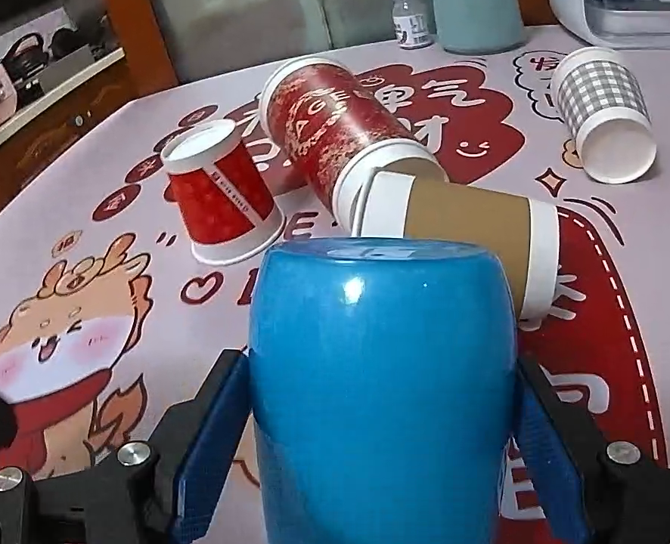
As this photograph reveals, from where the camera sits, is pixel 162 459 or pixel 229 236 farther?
pixel 229 236

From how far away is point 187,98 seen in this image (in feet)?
2.235

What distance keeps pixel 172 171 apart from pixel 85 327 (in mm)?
129

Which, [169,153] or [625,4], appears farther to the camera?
[625,4]

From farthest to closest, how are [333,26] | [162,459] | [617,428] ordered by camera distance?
1. [333,26]
2. [617,428]
3. [162,459]

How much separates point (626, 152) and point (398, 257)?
24.0 cm

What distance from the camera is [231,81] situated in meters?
0.686

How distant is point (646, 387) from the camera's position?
160 mm

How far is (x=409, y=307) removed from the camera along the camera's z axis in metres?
0.086

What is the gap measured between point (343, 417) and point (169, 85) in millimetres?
872

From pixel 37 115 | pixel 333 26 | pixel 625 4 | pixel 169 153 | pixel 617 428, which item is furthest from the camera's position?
pixel 37 115

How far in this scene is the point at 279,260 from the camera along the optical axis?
0.102 m

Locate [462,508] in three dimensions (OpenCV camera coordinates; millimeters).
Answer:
(28, 54, 93)

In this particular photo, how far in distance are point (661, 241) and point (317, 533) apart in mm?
236

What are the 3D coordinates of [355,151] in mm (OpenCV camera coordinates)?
(11, -63, 239)

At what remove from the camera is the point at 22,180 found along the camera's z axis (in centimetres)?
127.2

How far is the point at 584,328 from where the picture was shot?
0.193 metres

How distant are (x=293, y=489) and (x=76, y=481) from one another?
0.049 m

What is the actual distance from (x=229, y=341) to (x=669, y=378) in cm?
22.1

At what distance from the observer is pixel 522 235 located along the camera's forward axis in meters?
0.175

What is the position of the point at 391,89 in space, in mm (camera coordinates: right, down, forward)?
(60, -199, 478)

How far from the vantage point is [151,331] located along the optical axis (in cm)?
27.3

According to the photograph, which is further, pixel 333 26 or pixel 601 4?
pixel 333 26
